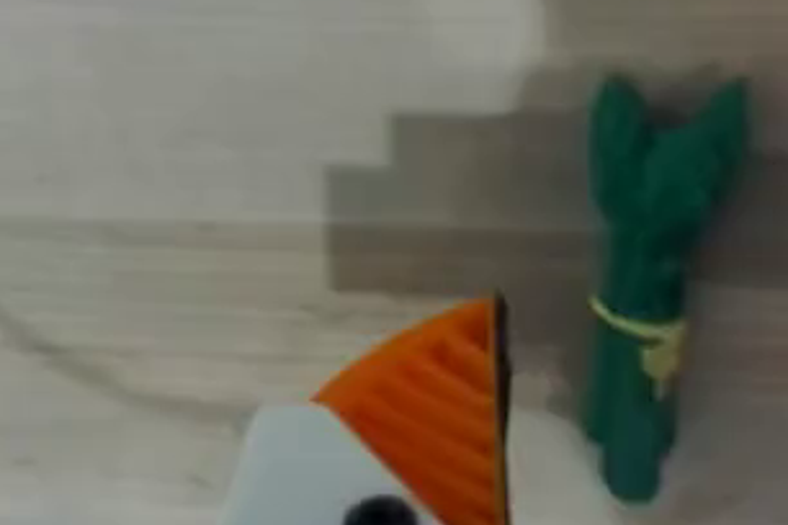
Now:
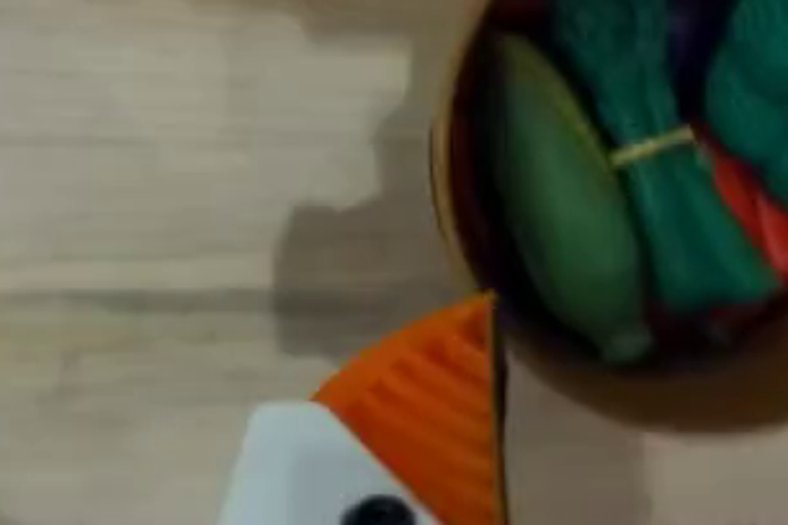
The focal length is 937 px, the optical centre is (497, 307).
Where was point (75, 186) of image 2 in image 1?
out of view
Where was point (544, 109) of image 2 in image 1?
out of view
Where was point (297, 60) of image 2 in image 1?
out of view
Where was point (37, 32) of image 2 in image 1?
out of view
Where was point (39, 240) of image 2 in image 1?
out of view
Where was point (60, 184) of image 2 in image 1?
out of view
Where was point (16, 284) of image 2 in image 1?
out of view
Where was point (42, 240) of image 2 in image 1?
out of view
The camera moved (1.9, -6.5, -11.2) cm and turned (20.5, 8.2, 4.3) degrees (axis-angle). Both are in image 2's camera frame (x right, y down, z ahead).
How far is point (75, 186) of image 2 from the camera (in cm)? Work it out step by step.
Match in image 1: out of view, so can't triangulate
Depth ≈ 28.8 cm
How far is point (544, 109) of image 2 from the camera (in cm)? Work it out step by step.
Match in image 1: out of view, so can't triangulate
Depth ≈ 23.1 cm
